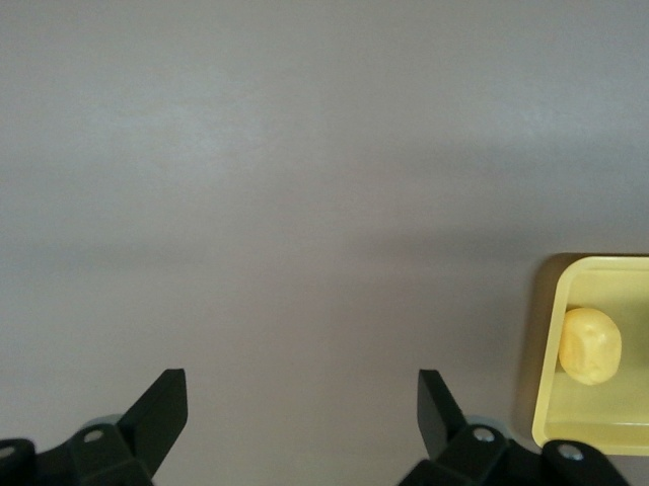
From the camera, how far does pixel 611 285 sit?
1.524ft

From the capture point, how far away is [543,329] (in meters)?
0.482

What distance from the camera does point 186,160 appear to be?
45.2 centimetres

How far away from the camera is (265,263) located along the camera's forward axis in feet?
1.567

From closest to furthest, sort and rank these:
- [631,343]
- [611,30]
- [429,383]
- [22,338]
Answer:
1. [429,383]
2. [611,30]
3. [631,343]
4. [22,338]

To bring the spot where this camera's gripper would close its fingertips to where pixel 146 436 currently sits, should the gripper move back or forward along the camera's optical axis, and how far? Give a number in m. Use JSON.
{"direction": "back", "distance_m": 0.045}

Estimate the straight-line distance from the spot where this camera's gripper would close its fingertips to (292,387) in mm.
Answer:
375

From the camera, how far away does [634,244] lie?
0.451m

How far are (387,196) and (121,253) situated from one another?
0.333 meters

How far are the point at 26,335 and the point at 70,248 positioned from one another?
145 millimetres

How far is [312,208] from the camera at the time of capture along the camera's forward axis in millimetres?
458

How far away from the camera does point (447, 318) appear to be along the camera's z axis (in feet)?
1.584

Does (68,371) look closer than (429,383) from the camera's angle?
No

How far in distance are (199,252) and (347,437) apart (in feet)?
1.038

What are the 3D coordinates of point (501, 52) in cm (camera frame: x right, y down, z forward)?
(18.2, -20.5, 40.8)

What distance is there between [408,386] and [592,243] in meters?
0.280

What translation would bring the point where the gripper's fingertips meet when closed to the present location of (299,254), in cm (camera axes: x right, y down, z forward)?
(-2.3, -5.3, 30.8)

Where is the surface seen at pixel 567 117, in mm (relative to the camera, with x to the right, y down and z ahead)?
(259, -140, 420)

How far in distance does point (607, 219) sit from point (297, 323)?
15.08 inches

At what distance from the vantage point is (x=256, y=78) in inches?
16.80

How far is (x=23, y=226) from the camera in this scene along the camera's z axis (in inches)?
18.94

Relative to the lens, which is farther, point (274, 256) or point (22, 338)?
point (22, 338)

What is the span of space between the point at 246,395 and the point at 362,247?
9.99 inches

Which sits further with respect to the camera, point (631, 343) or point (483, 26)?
point (631, 343)

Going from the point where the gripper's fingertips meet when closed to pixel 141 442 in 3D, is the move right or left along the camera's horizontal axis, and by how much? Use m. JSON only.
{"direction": "left", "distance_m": 0.045}

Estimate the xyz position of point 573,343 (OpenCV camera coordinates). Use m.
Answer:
(0.283, 0.111, 0.449)

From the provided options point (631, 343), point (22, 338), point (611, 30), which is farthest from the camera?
point (22, 338)
